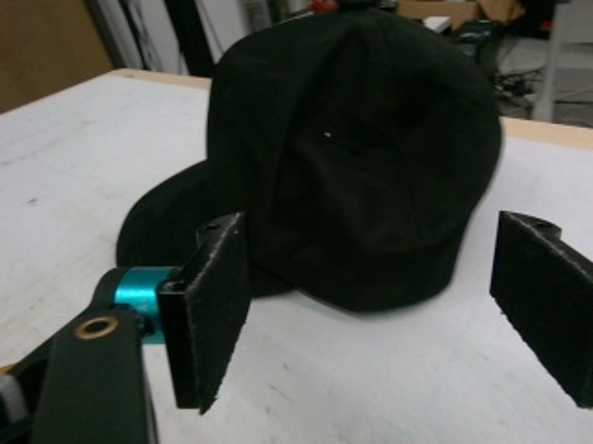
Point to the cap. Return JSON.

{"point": [356, 147]}

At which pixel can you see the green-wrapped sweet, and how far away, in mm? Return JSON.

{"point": null, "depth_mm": null}

